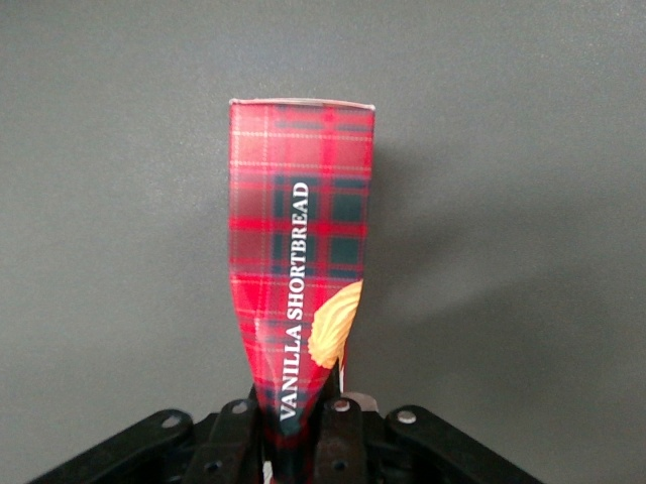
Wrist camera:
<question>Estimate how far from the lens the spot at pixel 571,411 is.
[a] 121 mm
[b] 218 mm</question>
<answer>b</answer>
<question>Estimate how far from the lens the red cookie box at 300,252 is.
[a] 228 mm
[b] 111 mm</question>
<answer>b</answer>
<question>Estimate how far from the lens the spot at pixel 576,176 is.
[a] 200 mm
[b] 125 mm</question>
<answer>a</answer>
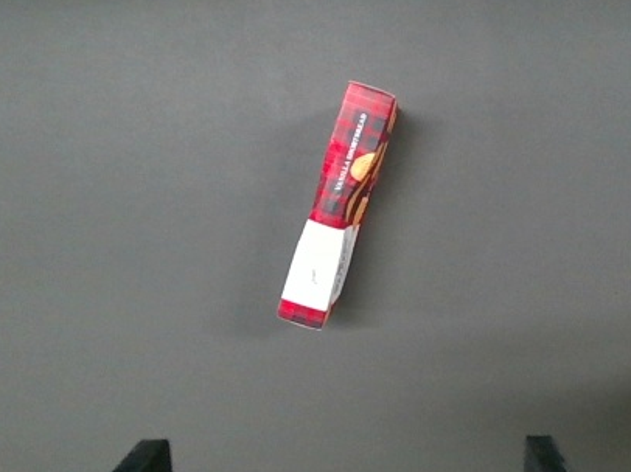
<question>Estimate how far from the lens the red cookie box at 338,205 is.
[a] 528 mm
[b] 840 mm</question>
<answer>a</answer>
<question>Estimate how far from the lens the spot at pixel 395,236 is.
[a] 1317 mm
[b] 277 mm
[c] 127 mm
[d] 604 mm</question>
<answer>d</answer>
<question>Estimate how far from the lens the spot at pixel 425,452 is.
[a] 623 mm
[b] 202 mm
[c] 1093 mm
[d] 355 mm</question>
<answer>a</answer>
